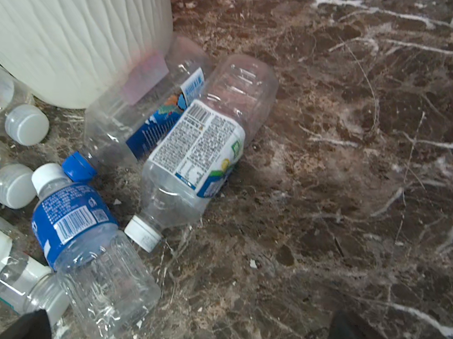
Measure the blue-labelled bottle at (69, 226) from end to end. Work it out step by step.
Real span ≈ 16.2 cm
Edge pixels: (34, 171), (130, 324)
Span in pixels = √((130 − 34)² + (324 − 171)²) = 181 px
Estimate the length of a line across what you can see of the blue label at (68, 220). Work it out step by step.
Real span ≈ 4.3 cm
Edge pixels: (51, 194), (78, 235)
Span in pixels = √((78 − 51)² + (235 − 194)²) = 49 px
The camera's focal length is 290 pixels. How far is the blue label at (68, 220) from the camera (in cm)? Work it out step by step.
Distance from the camera = focal length × real span ÷ span in pixels = 290 × 4.3 ÷ 49 = 25.4 cm
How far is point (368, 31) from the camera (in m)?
0.356
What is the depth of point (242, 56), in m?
0.286
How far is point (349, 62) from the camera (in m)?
0.342
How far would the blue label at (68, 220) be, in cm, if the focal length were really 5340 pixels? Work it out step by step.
Distance from the camera = focal length × real span ÷ span in pixels = 5340 × 4.3 ÷ 49 = 468.6 cm
